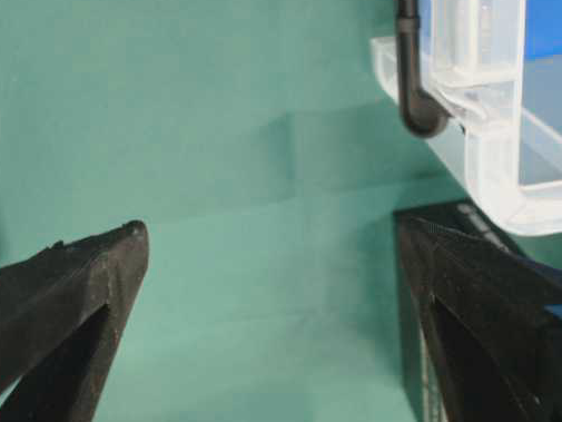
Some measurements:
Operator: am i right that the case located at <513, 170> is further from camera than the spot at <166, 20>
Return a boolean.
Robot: false
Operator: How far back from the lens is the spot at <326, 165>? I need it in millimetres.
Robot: 410 mm
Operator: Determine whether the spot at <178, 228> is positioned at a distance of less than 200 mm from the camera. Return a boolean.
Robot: false
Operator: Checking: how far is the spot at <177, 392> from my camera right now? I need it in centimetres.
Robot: 46.7 cm
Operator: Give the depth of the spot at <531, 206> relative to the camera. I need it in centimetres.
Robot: 25.1 cm
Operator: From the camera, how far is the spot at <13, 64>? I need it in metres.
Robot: 0.359 m
